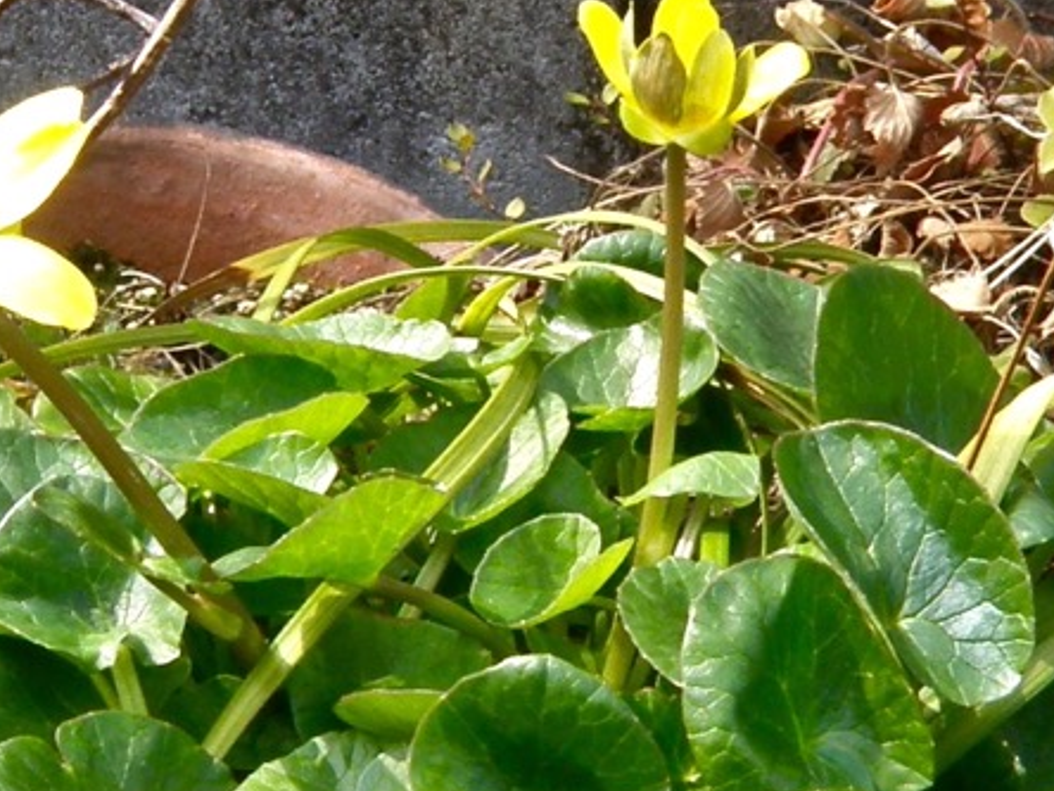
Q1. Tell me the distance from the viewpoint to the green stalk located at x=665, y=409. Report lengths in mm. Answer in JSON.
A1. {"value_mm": 441}

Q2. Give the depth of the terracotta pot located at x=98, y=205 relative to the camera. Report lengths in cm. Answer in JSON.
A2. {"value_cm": 70.3}

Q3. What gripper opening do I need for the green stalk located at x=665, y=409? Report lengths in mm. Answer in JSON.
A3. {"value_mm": 3}

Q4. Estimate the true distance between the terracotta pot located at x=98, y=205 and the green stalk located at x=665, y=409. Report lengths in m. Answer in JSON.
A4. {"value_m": 0.297}

